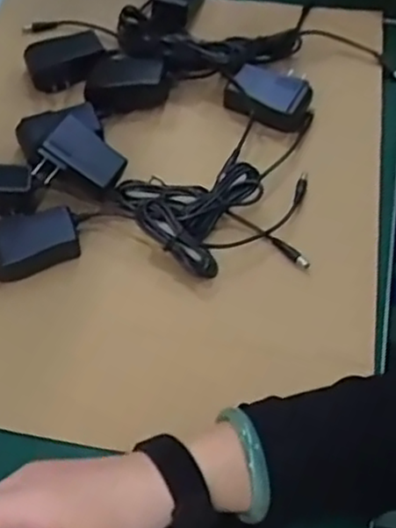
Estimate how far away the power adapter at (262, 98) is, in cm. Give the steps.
Edges: (228, 82), (307, 110)
Physical size ≈ 7.6 cm
Apparent size = sqrt((307 - 228)^2 + (110 - 82)^2) = 84 px
Focal length ≈ 700 px
Depth = focal length * physical size / apparent size = 700 * 7.6 / 84 = 63.3 cm
